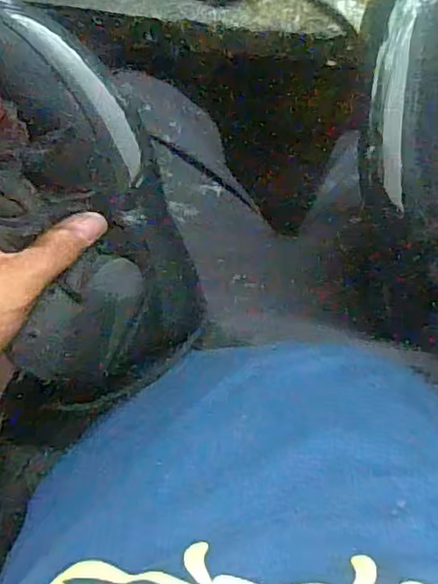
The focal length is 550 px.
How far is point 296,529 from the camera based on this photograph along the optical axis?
40.5 centimetres

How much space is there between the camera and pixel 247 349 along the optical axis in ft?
1.356

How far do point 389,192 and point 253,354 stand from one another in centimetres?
16.6

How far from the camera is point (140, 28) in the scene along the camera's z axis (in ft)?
1.403

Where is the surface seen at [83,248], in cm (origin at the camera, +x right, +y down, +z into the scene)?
(-8.0, -2.9, 32.7)

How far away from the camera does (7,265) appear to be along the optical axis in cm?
30.9

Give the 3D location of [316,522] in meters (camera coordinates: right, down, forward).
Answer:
(0.064, 0.144, 0.404)

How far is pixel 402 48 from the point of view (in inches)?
9.75

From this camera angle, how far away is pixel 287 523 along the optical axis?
1.332 feet

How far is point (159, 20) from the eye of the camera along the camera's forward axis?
43.1 centimetres

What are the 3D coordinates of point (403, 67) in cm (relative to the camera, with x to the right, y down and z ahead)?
(9.1, -11.1, 25.2)

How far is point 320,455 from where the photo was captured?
1.331 feet

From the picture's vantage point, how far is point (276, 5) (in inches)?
16.89
